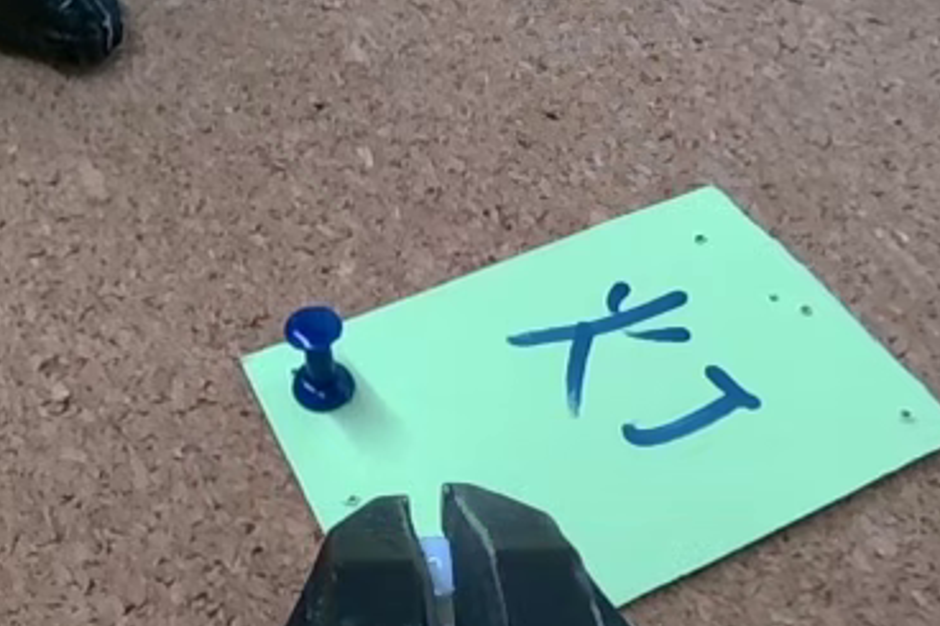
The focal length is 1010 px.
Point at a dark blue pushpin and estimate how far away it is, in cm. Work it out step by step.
Pixel: (325, 381)
Edges: (310, 306), (328, 410)
Apparent size = √((328 - 310)² + (410 - 306)²) = 106 px
Actual size ≈ 1.3 cm
Distance from the camera = focal length × actual size / apparent size = 1010 × 1.3 / 106 = 12.4 cm
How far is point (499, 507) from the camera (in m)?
0.094
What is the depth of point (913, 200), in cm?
14.3
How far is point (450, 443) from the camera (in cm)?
12.2
